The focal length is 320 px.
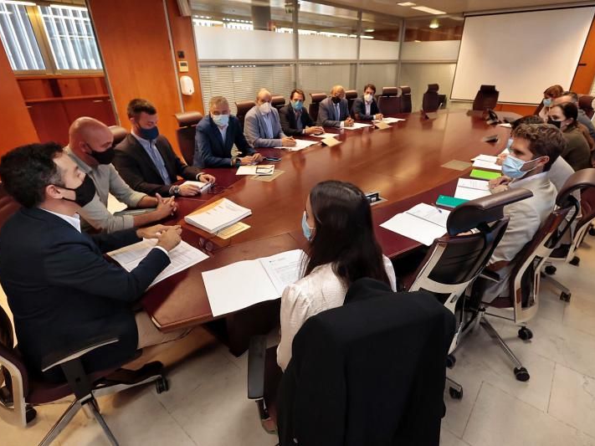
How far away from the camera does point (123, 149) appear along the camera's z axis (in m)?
2.30

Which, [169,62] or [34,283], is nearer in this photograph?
[34,283]

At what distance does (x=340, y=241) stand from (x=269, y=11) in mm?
5710

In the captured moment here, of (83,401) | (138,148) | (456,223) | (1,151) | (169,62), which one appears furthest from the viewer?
(169,62)

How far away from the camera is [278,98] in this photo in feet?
14.0

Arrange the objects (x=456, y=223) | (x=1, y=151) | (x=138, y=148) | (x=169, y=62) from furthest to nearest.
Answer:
(x=169, y=62)
(x=1, y=151)
(x=138, y=148)
(x=456, y=223)

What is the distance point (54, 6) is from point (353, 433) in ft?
20.7

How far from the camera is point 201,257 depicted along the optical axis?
1.46 metres

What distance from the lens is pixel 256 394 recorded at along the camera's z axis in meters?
0.99

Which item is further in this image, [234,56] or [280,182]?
[234,56]

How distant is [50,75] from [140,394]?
5.02 meters

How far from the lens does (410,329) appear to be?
0.57m

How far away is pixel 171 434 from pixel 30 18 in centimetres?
563

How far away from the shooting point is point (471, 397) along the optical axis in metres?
1.62

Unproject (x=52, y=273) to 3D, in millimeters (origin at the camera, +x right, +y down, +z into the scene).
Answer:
(-822, 168, 1102)

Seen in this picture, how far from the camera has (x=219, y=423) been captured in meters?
1.55

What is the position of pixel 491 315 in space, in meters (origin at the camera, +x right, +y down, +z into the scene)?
(1.31, 0.62, 2.10)

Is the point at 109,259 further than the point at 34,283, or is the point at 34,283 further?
the point at 109,259

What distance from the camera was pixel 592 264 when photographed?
2.64m

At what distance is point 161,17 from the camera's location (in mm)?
4215

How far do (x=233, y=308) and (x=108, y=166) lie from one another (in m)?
1.51

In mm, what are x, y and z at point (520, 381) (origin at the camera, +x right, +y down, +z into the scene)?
(1217, 865, 1693)

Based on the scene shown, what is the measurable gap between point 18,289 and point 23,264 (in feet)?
0.38
